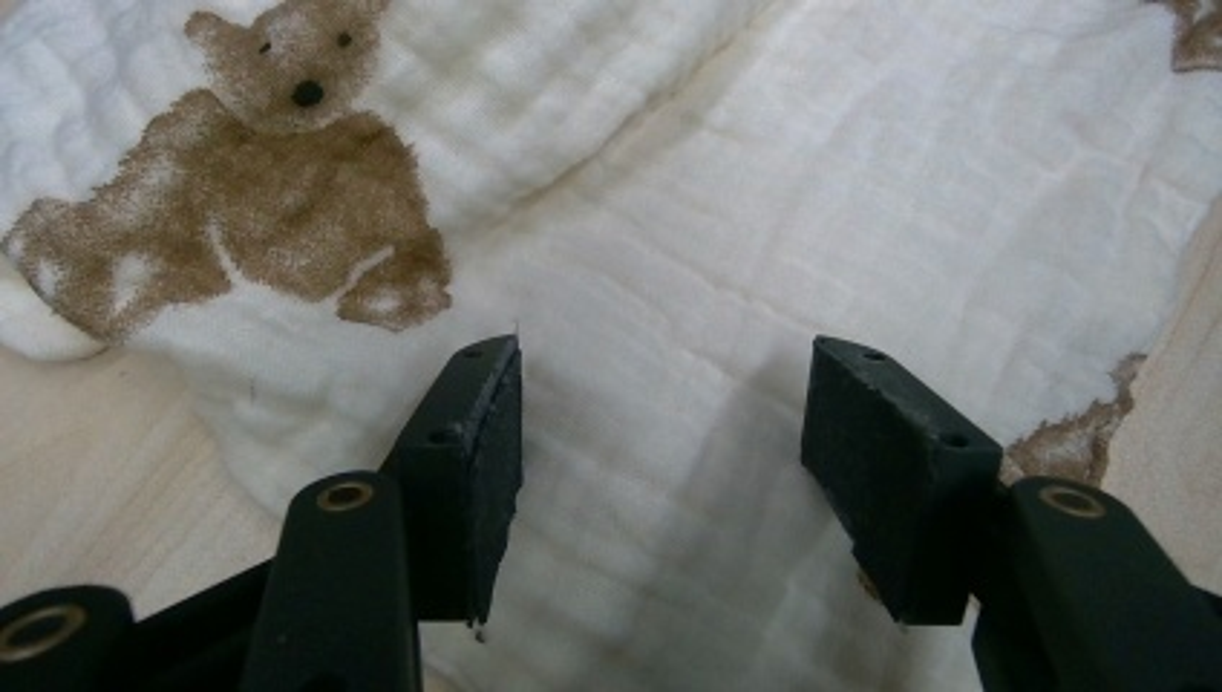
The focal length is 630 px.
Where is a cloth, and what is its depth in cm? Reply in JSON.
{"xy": [730, 180], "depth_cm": 13.2}
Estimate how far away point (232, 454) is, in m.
0.11
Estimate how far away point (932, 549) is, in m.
0.07
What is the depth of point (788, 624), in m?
0.10
